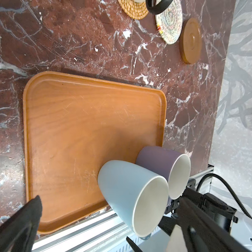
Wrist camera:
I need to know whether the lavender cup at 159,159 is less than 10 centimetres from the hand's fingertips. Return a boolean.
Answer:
False
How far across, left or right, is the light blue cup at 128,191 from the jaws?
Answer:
Probably 2.9 centimetres right.
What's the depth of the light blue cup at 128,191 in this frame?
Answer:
The camera is 20.3 centimetres from the light blue cup at 128,191.
